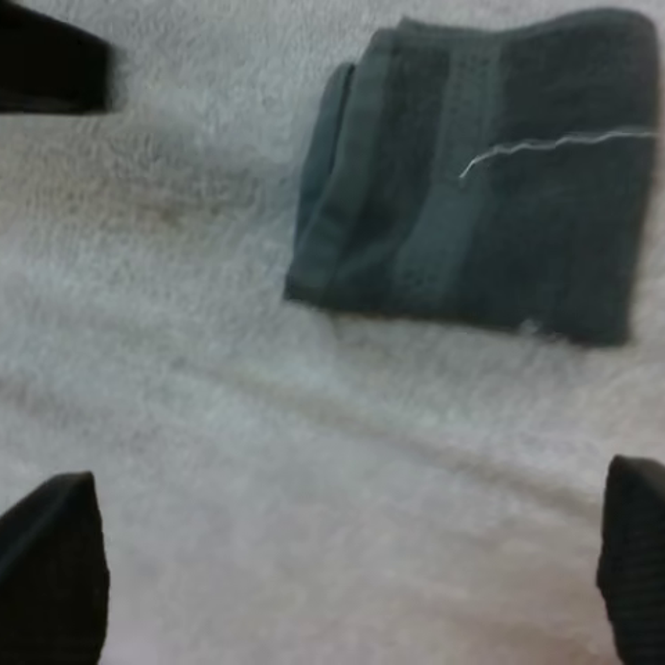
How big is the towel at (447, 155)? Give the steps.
True size ~ 16.6 cm
Edge pixels: (313, 137), (650, 184)
Size in pixels = sqrt((650 - 313)**2 + (184 - 137)**2) = 340 px
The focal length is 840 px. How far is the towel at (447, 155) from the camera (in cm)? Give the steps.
Depth = focal length * true size / size in pixels = 840 * 16.6 / 340 = 41.0 cm
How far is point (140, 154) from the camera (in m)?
0.494
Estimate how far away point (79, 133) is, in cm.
50.6
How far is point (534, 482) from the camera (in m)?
0.374
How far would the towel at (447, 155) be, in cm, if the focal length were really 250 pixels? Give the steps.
Depth = focal length * true size / size in pixels = 250 * 16.6 / 340 = 12.2 cm
